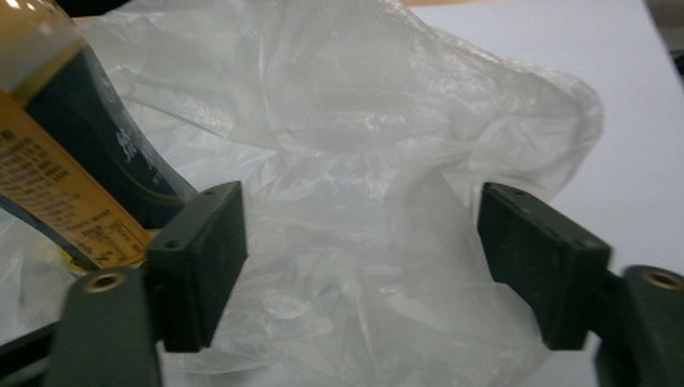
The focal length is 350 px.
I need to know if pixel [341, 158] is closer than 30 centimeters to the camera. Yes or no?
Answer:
yes
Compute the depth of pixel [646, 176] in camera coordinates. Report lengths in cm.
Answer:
approximately 17 centimeters
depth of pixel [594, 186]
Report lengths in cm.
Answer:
approximately 17 centimeters
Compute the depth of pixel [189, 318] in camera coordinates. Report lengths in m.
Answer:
approximately 0.07 meters
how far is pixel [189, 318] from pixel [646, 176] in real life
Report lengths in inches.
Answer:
approximately 8 inches
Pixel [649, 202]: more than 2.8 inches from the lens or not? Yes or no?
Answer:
yes
